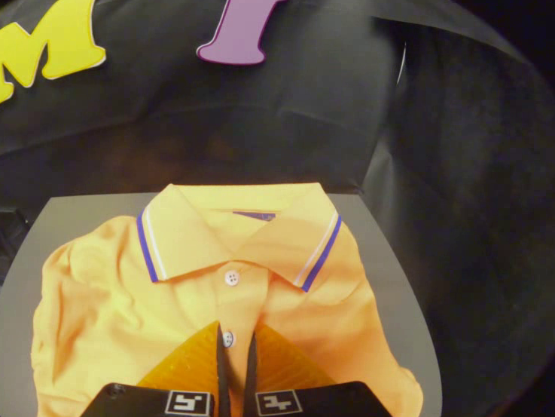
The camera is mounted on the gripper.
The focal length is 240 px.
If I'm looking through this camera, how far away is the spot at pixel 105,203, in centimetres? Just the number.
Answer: 19.7
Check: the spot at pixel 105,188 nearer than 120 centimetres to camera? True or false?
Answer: True
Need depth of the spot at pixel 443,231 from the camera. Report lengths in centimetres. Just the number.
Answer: 40.7
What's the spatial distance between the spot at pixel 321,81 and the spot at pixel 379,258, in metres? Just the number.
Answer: 0.440
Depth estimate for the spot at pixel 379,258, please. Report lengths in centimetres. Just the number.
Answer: 18.8
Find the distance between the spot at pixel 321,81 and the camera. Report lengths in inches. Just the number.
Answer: 17.5
